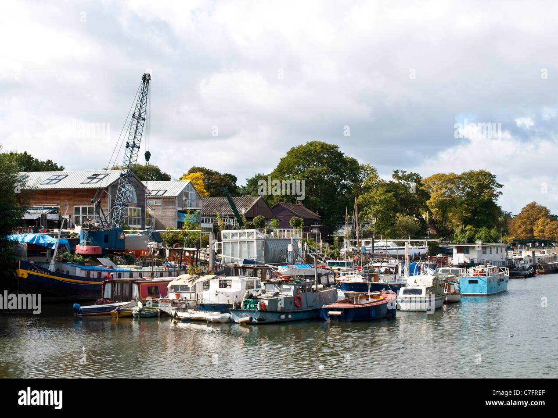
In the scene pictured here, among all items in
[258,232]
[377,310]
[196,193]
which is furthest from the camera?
[196,193]

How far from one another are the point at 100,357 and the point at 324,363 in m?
10.2

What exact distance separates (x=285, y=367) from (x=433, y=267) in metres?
52.6

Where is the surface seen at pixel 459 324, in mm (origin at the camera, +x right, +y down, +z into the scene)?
(11927, 7644, 34445)

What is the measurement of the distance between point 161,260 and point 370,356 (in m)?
33.1

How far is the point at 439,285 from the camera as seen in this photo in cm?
4253

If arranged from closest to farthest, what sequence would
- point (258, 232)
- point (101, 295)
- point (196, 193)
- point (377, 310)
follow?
point (377, 310), point (101, 295), point (258, 232), point (196, 193)

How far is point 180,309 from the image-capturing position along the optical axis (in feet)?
113

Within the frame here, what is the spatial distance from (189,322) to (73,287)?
43.2 feet

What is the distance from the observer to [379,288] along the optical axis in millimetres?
44180

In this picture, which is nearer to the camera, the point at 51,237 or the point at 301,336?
the point at 301,336

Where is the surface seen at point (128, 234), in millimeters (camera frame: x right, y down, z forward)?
(-15990, 2753, 55637)

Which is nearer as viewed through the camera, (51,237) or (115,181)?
(51,237)

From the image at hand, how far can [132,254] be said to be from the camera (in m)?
56.8

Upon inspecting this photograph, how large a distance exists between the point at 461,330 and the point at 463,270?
94.4ft

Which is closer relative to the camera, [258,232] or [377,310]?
[377,310]

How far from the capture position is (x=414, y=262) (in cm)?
5871

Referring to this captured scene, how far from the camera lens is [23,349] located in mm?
25511

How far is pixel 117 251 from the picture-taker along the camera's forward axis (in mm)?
53358

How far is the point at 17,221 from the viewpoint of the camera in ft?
134

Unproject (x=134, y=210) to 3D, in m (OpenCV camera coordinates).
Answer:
(-17.98, 0.17, 65.02)

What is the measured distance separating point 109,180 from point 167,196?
11.6m

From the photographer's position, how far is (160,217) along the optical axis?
237 feet
